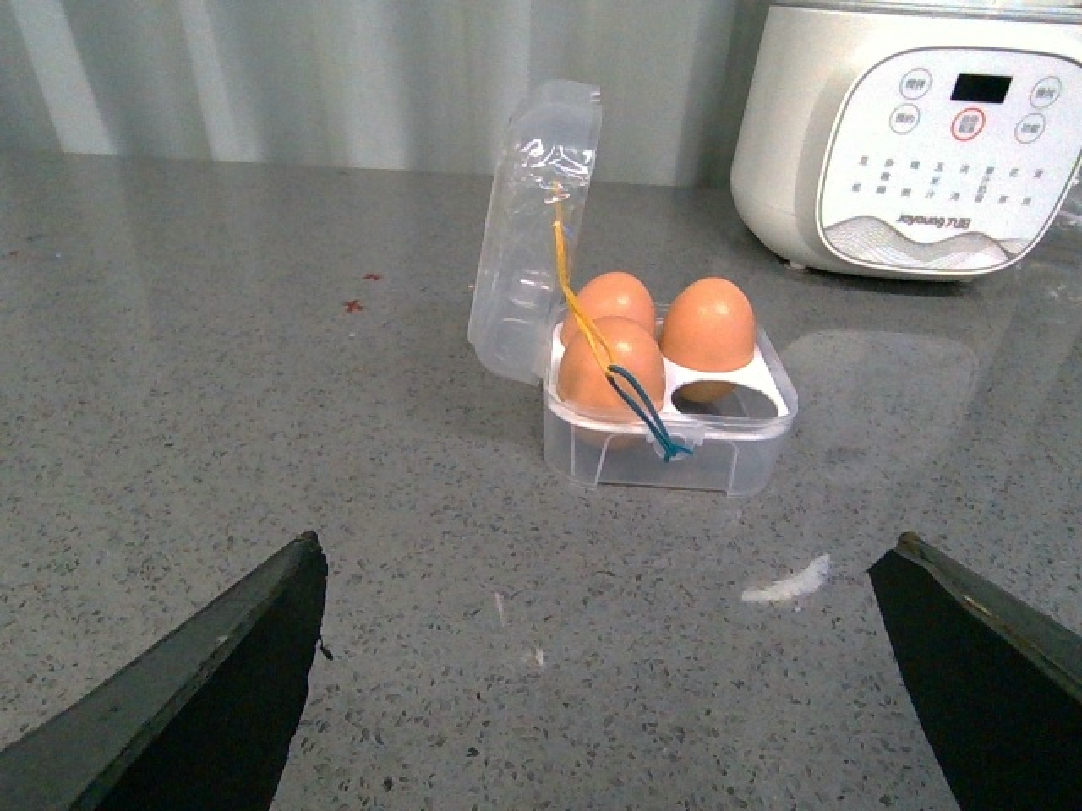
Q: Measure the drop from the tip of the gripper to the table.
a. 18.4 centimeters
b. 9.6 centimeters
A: b.
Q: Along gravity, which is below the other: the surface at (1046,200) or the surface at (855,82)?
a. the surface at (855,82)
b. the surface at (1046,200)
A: b.
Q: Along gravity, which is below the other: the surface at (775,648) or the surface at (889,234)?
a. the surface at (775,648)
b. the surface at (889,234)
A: a.
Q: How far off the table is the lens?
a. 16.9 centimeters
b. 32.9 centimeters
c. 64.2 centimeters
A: a.
